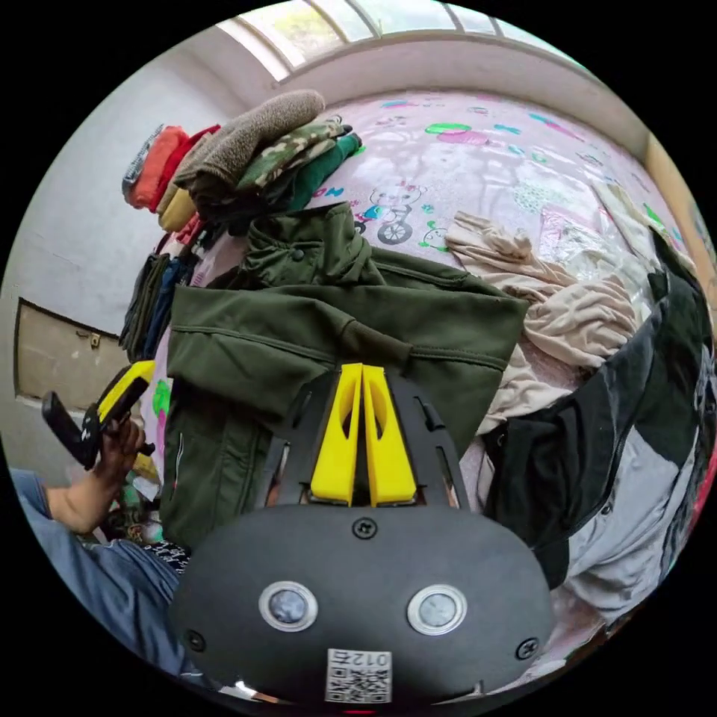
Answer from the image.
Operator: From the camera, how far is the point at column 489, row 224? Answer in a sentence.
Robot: The point at column 489, row 224 has a depth from the camera of 24.7 centimeters.
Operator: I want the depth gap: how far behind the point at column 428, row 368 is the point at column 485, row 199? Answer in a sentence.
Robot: The offset in depth of the point at column 485, row 199 relative to the point at column 428, row 368 is 5.6 centimeters.
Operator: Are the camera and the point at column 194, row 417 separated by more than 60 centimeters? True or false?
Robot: false
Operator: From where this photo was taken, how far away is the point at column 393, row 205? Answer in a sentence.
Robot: In camera coordinates, the point at column 393, row 205 has a depth of 32.9 centimeters.
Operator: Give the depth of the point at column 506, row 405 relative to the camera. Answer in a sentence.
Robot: The distance from the camera to the point at column 506, row 405 comes out to 19.0 centimeters.
